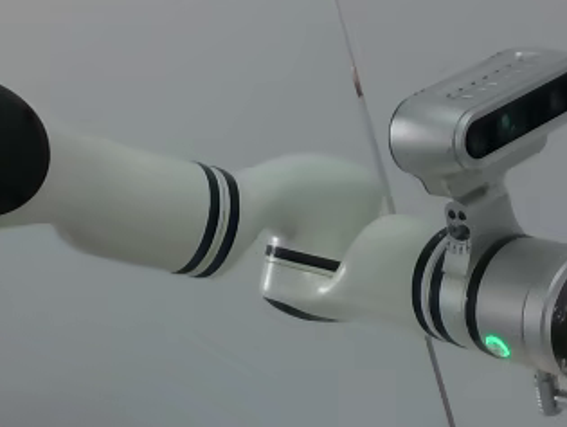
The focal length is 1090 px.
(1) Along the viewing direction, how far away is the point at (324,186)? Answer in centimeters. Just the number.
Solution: 57.3
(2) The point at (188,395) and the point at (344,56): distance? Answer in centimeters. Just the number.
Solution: 28.9
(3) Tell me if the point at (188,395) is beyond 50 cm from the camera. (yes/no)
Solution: yes
